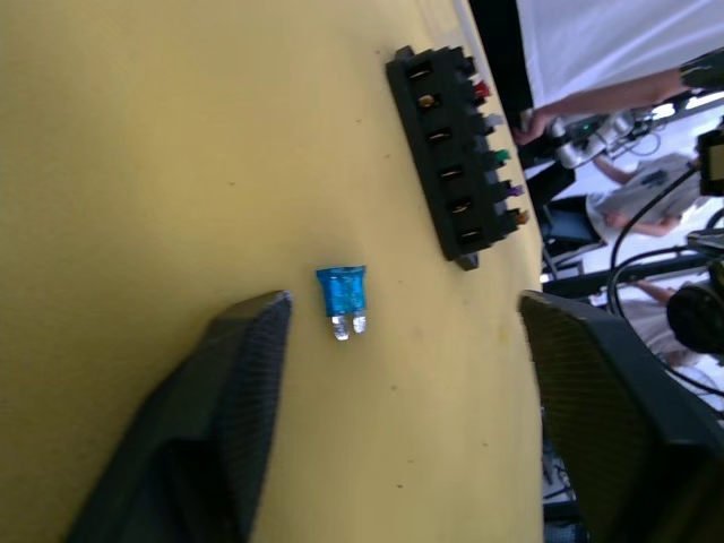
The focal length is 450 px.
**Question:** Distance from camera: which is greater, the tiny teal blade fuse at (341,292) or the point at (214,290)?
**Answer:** tiny teal blade fuse at (341,292)

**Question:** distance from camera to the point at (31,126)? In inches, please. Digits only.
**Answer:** 2.7

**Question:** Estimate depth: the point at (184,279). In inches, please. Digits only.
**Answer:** 3.3

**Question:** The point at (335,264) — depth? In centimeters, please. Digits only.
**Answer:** 12.9

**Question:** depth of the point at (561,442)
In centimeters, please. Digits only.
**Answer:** 7.8

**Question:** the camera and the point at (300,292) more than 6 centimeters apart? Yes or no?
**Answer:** yes

